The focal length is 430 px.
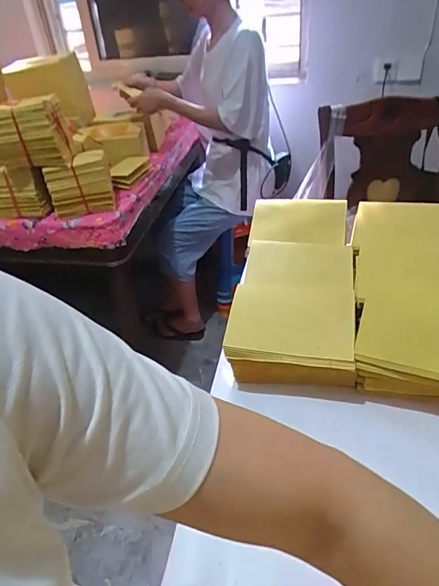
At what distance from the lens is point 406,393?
537 mm

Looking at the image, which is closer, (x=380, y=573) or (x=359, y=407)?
(x=380, y=573)

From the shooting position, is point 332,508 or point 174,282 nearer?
point 332,508

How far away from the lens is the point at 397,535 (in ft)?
0.737

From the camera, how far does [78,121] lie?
163.4cm

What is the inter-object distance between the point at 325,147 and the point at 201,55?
541 millimetres

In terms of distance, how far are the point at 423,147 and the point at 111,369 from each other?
1522 millimetres

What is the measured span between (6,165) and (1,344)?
1198mm

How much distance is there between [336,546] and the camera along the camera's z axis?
0.755 feet

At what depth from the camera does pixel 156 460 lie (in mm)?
191

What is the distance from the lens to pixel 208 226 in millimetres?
1755

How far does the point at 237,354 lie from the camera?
0.547 m

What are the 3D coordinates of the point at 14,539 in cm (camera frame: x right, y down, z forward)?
(-7.6, 9.2, 16.1)

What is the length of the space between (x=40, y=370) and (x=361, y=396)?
1.621ft

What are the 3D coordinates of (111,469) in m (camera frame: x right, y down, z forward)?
(-0.047, 0.077, 0.189)

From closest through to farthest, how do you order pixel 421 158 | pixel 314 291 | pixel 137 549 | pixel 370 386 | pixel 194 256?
pixel 370 386
pixel 314 291
pixel 137 549
pixel 421 158
pixel 194 256

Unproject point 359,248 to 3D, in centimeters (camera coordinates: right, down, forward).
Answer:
(23.2, -7.4, 71.6)

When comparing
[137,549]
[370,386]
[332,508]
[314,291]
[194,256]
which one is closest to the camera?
[332,508]

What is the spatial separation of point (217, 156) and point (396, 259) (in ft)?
3.825

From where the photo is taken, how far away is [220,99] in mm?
1543

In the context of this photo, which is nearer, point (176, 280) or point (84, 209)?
point (84, 209)

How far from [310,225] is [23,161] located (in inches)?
32.79

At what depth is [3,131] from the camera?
3.673 feet
